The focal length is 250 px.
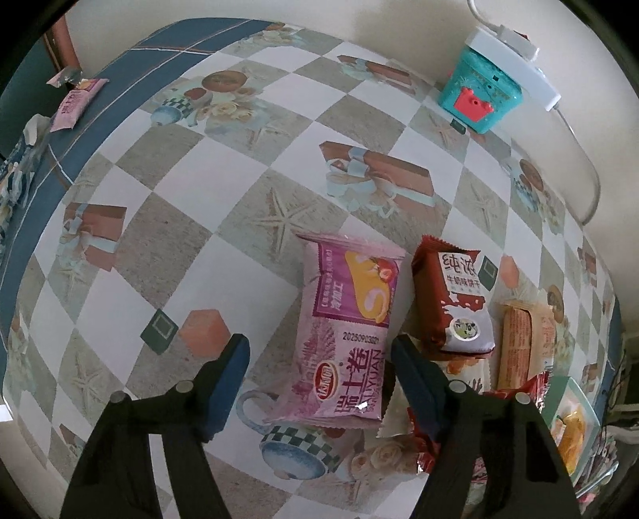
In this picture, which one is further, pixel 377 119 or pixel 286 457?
pixel 377 119

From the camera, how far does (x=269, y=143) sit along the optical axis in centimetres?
16.4

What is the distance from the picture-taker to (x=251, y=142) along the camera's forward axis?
16.2cm

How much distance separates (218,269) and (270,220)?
45 millimetres

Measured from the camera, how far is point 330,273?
11.1cm

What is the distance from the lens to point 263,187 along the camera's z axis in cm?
15.5

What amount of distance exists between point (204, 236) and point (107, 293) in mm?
85

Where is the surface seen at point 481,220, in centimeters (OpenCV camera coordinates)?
(14.2, -4.7, 17.7)

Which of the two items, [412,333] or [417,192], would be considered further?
[417,192]

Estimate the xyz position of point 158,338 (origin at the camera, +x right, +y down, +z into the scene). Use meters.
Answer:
(-0.098, 0.039, 0.124)

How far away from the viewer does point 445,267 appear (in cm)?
13.3

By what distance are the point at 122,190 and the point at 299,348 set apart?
0.180 metres

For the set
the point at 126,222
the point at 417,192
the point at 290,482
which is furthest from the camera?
the point at 417,192

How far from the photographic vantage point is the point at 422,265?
14.0cm

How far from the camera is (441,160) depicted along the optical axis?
0.185 m

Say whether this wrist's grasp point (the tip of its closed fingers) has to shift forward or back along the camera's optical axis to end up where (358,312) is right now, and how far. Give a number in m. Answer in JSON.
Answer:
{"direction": "back", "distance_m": 0.023}

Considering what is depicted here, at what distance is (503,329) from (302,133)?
0.224m

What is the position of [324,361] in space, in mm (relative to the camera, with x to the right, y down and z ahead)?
(2, 37, 101)

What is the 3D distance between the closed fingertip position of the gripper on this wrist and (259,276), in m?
0.049

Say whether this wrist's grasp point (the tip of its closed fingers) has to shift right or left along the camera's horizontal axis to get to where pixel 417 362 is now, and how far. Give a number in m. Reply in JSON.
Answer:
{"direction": "right", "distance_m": 0.040}

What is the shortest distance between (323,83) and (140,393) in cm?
30.3

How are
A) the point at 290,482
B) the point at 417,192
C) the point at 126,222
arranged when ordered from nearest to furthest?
the point at 290,482
the point at 126,222
the point at 417,192

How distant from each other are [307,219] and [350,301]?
0.069 meters

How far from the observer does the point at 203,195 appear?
14.8 cm

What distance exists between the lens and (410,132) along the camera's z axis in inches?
7.41

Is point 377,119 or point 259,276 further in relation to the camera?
point 377,119

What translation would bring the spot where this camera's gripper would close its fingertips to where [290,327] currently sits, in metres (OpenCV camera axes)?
(-0.016, -0.005, 0.007)
